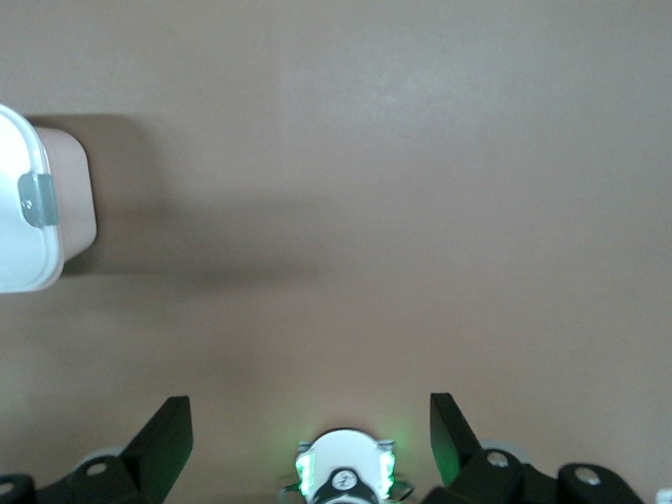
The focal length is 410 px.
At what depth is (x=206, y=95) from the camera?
0.615 metres

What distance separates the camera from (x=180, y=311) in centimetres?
71.7

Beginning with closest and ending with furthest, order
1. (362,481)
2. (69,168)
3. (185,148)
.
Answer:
(69,168)
(185,148)
(362,481)

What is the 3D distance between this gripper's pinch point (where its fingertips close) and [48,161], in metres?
0.533

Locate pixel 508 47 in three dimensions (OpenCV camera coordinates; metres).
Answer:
(0.251, -0.303, 0.593)

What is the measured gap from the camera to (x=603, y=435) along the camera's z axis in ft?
2.569

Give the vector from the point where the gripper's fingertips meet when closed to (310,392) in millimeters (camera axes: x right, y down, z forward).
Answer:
(-42, 200, 597)

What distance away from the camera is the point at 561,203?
657 millimetres

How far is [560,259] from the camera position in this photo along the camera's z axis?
0.685 meters

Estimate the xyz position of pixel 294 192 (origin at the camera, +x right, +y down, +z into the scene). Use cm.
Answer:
(-7.1, -9.8, 65.7)

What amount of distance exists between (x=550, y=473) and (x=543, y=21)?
0.821 metres

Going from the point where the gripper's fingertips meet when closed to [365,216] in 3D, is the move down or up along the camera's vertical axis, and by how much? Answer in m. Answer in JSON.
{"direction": "up", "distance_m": 0.120}

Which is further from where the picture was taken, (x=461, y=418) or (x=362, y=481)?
(x=362, y=481)

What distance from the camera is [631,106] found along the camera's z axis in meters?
0.615

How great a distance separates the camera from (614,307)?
0.708 metres

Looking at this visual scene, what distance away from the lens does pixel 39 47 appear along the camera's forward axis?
0.597m

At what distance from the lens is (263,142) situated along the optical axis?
634 millimetres

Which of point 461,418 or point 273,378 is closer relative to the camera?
point 461,418

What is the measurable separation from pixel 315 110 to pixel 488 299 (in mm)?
430

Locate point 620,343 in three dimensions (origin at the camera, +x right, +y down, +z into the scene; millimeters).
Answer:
(509, 163, 728)

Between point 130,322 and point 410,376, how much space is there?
1.692 feet

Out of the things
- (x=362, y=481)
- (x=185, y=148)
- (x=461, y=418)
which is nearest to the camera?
(x=461, y=418)

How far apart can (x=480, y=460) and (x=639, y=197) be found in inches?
28.58

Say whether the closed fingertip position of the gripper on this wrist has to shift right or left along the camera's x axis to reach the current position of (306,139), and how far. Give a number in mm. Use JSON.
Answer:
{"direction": "left", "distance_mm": 40}

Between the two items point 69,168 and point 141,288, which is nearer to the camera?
point 69,168

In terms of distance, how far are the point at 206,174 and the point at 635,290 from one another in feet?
2.473

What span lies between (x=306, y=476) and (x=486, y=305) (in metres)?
0.454
